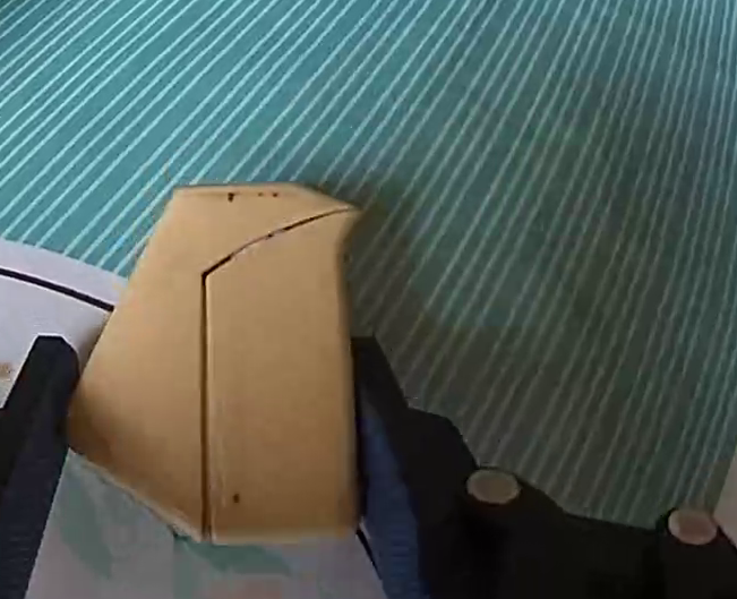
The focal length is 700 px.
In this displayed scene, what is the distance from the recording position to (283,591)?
12.2cm

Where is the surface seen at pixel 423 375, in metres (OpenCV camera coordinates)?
(0.012, 0.016, 0.143)

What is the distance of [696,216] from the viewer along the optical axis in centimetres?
17.7

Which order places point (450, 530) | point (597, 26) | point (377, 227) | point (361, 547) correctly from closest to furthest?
point (450, 530) < point (361, 547) < point (377, 227) < point (597, 26)

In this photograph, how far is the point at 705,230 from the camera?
175 millimetres

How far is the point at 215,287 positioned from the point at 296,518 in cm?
4.1

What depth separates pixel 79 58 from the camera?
155 mm

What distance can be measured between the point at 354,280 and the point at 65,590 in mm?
85

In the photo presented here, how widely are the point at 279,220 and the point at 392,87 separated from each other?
6.8cm

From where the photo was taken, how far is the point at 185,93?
0.516 feet

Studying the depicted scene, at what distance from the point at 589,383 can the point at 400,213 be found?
58 mm

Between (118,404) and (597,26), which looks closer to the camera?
(118,404)

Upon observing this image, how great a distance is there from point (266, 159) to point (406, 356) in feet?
0.179

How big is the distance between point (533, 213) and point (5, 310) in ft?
0.397

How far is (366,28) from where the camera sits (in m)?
0.177

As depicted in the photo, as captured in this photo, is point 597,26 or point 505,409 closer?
point 505,409

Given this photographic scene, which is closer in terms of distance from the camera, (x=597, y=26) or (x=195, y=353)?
(x=195, y=353)

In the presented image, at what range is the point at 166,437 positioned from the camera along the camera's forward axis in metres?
0.105

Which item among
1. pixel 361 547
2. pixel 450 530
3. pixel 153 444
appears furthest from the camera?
pixel 361 547

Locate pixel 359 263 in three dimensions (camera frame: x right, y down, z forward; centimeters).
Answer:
(-0.2, -0.8, 15.0)

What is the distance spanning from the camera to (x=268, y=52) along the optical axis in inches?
6.58

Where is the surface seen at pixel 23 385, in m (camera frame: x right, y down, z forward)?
(-0.052, 0.015, 0.098)

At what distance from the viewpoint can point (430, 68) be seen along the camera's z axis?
0.176 metres
